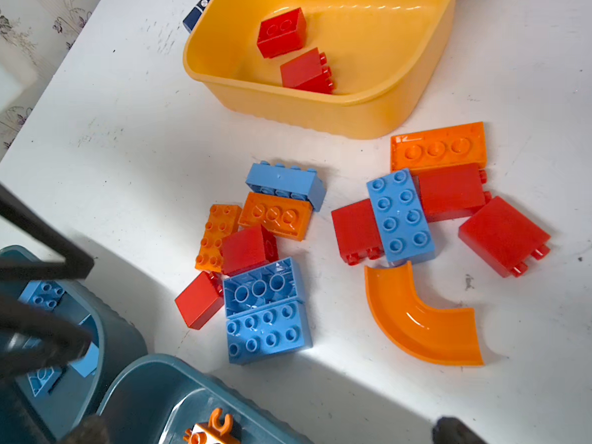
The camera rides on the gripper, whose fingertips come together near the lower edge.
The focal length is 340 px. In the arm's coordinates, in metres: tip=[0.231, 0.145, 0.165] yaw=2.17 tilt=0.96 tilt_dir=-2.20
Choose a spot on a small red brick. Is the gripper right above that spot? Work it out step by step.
Small red brick: pixel (198, 300)
Where the gripper would land: (366, 413)
Error right in the image ≈ -0.133 m
Error up in the image ≈ 0.084 m
Image right, in the arm's axes = (cos(yaw), sin(yaw)) = (cos(2.17), sin(2.17)) = (-0.564, 0.826)
Image up, in the arm's axes = (-sin(yaw), cos(yaw)) = (-0.826, -0.564)
Move = error right × image right + error up × image up = -0.133 × (-0.564, 0.826) + 0.084 × (-0.826, -0.564) = (0.006, -0.157) m
New position = tip + move = (0.231, 0.145) + (0.006, -0.157) = (0.237, -0.012) m
Distance to move = √(0.006² + (-0.157)²) = 0.157 m
Lined up (within 0.02 m)? 0.157 ≥ 0.02, so no
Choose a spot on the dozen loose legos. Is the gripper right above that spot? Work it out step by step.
Dozen loose legos: pixel (399, 214)
Where the gripper would land: (366, 413)
Error right in the image ≈ 0.041 m
Error up in the image ≈ 0.121 m
Image right, in the arm's axes = (cos(yaw), sin(yaw)) = (cos(2.17), sin(2.17)) = (-0.564, 0.826)
Image up, in the arm's axes = (-sin(yaw), cos(yaw)) = (-0.826, -0.564)
Move = error right × image right + error up × image up = 0.041 × (-0.564, 0.826) + 0.121 × (-0.826, -0.564) = (-0.123, -0.034) m
New position = tip + move = (0.231, 0.145) + (-0.123, -0.034) = (0.108, 0.111) m
Distance to move = √((-0.123)² + (-0.034)²) = 0.128 m
Lined up (within 0.02 m)? 0.128 ≥ 0.02, so no
